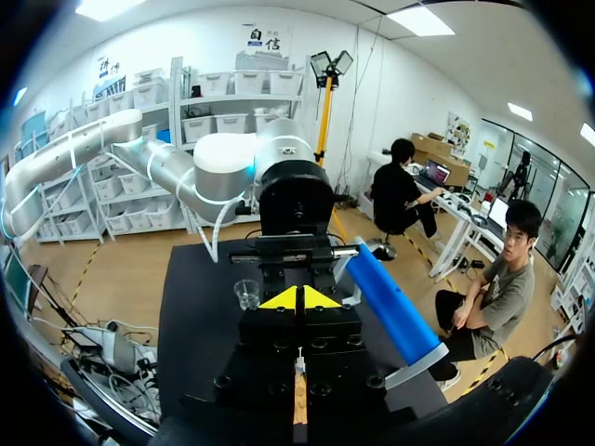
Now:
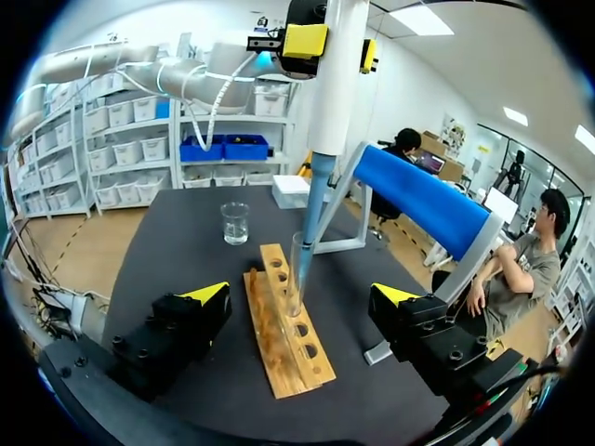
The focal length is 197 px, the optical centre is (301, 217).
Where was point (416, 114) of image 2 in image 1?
[421, 115]
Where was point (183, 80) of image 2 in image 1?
[176, 184]
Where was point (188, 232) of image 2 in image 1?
[208, 300]
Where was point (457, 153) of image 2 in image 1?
[463, 151]
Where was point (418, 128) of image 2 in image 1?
[422, 131]
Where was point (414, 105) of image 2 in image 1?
[417, 107]
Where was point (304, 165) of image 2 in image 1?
hidden
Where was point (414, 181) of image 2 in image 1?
[389, 300]
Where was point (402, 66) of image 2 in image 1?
[402, 68]
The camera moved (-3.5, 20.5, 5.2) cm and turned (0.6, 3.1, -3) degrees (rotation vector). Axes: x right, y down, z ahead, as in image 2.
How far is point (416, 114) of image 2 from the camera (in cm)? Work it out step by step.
Same point in image 1: (421, 115)
Lens distortion: too large to triangulate
Estimated depth ≈ 265.7 cm
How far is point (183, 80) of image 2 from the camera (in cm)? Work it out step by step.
Same point in image 1: (176, 184)
Lens distortion: too large to triangulate
Estimated depth ≈ 27.2 cm
